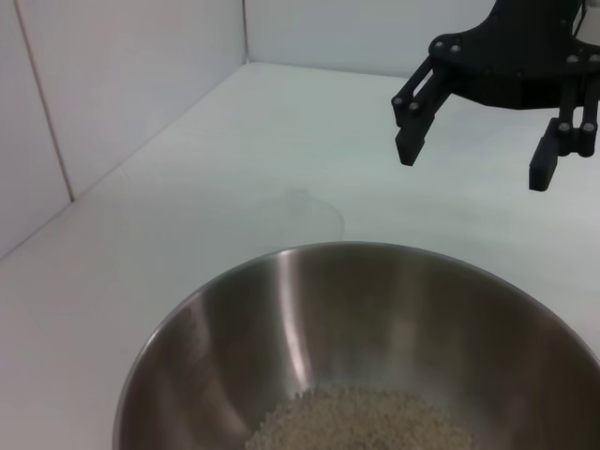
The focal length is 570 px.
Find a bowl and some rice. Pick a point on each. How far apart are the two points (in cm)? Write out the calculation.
Bowl: pixel (282, 310), depth ≈ 34.4 cm
Rice: pixel (366, 423), depth ≈ 34.0 cm
Difference in the image plane ≈ 8.2 cm
Depth difference = 34.4 - 34.0 = 0.4 cm
Straight-line distance = √(difference in the image plane² + depth difference²) = √(8.2² + 0.4²) = 8.2 cm
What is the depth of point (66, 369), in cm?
38.4
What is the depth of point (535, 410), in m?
0.301
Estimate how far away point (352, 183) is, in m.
0.562
